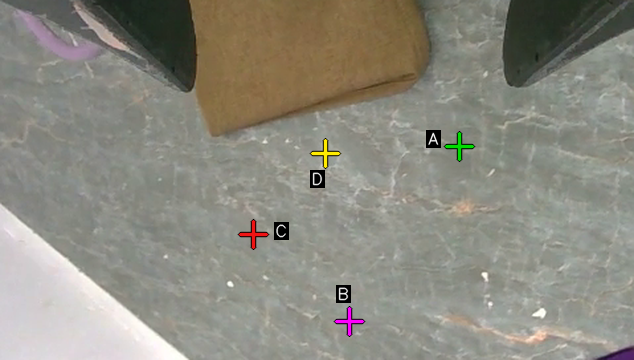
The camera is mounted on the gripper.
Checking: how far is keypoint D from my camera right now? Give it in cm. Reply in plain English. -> Around 49.3 cm.
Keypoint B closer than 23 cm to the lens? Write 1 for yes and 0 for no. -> 0
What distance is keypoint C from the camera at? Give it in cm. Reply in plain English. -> Close to 57.6 cm.
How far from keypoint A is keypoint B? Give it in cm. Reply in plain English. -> roughly 21.3 cm
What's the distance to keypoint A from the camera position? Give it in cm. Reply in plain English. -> I'd say 41.9 cm.
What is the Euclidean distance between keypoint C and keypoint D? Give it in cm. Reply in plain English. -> 13.3 cm
